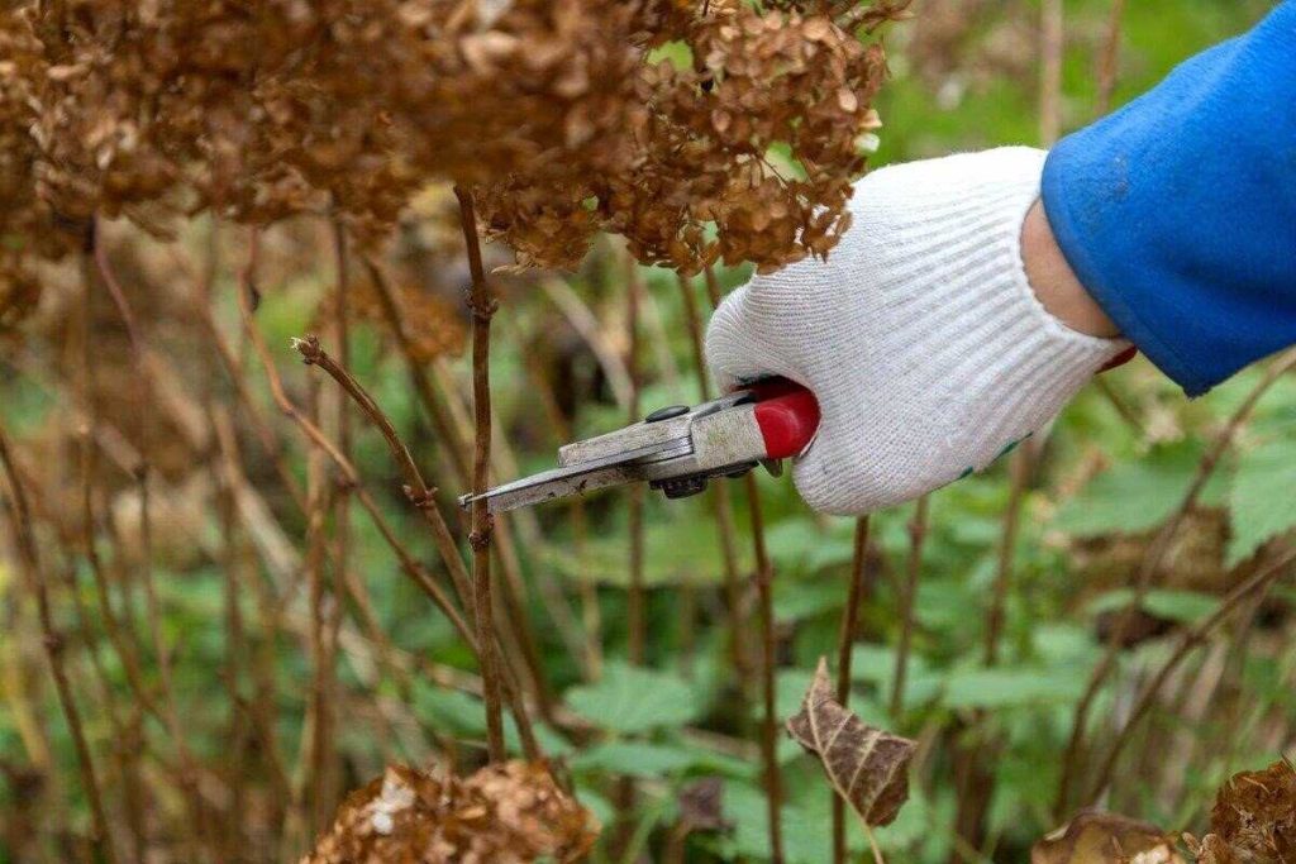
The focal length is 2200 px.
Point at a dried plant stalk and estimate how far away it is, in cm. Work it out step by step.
Pixel: (482, 478)
Edges: (467, 191), (494, 758)
Span in pixels = √((494 − 467)² + (758 − 191)²) = 568 px
Real span ≈ 15.5 cm
Distance = focal length × real span / span in pixels = 2200 × 15.5 / 568 = 60.0 cm
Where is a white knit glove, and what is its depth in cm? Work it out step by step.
Pixel: (913, 334)
Edges: (796, 482), (1040, 152)
Span in pixels = √((1040 − 796)² + (482 − 152)²) = 410 px
Real span ≈ 12.2 cm
Distance = focal length × real span / span in pixels = 2200 × 12.2 / 410 = 65.5 cm
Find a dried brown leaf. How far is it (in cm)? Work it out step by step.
Pixel: (854, 753)
Edges: (806, 693), (899, 812)
Span in pixels = √((899 − 806)² + (812 − 693)²) = 151 px
Real span ≈ 4.4 cm
Distance = focal length × real span / span in pixels = 2200 × 4.4 / 151 = 64.1 cm
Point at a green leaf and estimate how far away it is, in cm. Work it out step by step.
Pixel: (1137, 493)
Edges: (1056, 526), (1219, 473)
Span in pixels = √((1219 − 1056)² + (526 − 473)²) = 171 px
Real span ≈ 7.1 cm
Distance = focal length × real span / span in pixels = 2200 × 7.1 / 171 = 91.3 cm
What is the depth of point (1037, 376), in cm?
65.0
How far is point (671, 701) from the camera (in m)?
0.853
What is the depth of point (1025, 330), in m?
0.643
